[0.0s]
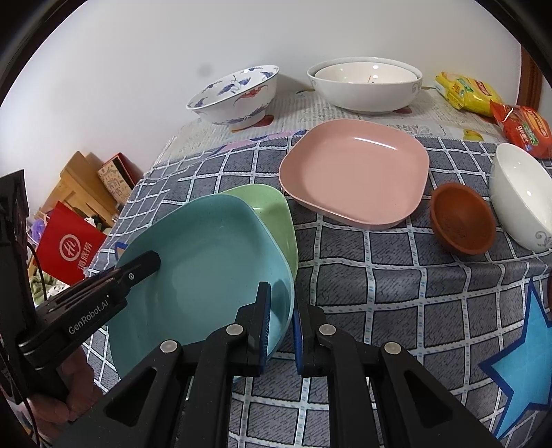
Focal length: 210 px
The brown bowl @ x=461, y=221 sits 14.6cm from the camera.
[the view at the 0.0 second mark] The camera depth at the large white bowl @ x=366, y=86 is 20.8cm.
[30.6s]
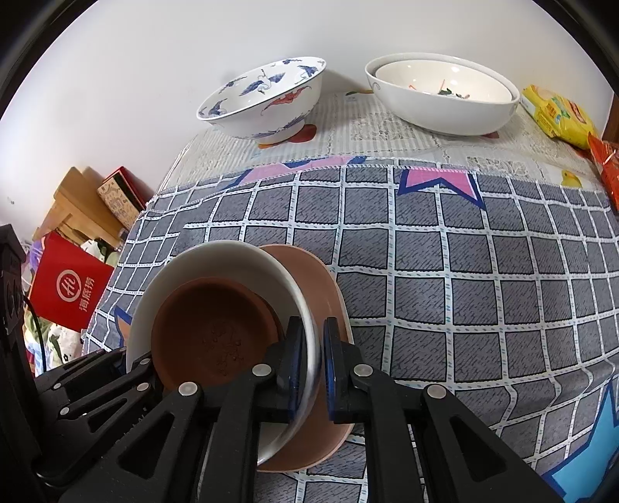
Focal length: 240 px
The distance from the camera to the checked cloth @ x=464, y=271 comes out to 15.0cm.
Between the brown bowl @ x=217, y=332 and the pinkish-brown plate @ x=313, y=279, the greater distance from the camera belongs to the pinkish-brown plate.
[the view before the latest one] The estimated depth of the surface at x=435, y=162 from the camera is 19.2cm.
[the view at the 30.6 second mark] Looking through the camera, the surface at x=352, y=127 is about 26.0cm away.
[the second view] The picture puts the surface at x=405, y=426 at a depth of 5.0cm.
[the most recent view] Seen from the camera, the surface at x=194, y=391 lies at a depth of 6.3cm.
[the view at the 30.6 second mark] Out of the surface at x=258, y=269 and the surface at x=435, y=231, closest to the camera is the surface at x=258, y=269.
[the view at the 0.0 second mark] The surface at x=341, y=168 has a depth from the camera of 21.4cm.
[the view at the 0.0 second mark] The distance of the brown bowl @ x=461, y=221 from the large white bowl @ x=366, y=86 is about 19.8cm.
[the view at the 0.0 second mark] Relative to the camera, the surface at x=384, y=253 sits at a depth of 16.0cm.
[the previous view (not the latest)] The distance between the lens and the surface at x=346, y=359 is 6.0cm.
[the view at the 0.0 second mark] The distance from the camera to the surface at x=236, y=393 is 12.9cm.
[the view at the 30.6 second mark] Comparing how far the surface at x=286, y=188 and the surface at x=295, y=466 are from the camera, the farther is the surface at x=286, y=188.
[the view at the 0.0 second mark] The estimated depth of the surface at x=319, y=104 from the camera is 33.3cm.
